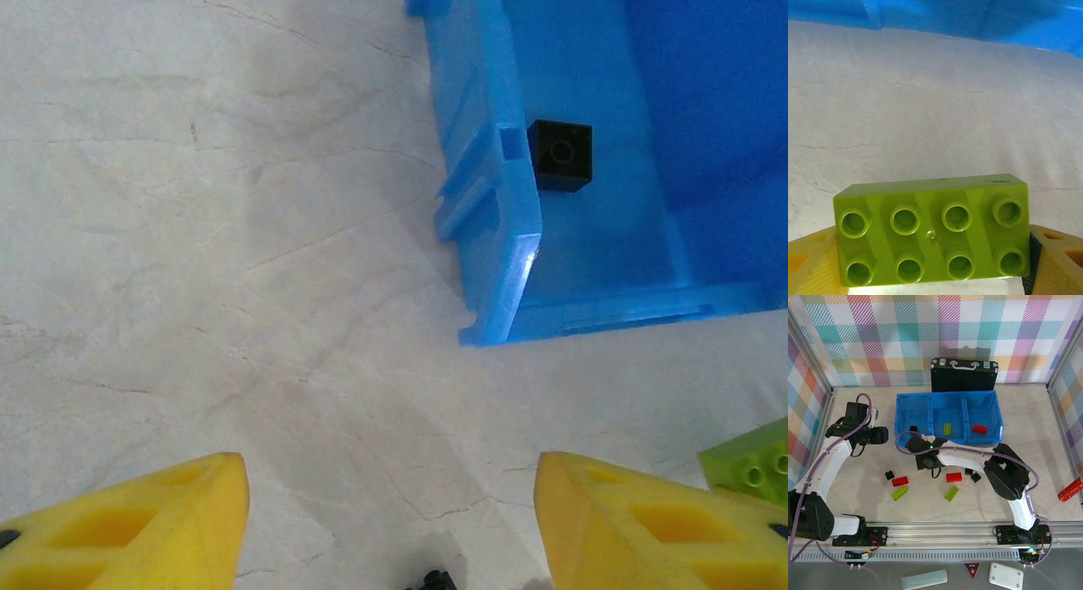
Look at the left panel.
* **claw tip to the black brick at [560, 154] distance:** 22.2 centimeters
